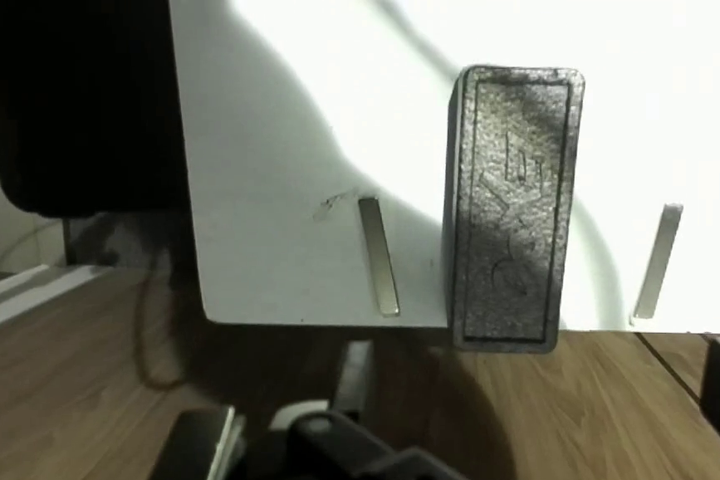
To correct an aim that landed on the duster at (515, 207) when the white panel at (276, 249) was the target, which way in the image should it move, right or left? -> left
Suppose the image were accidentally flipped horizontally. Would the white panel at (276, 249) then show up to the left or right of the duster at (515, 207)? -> right
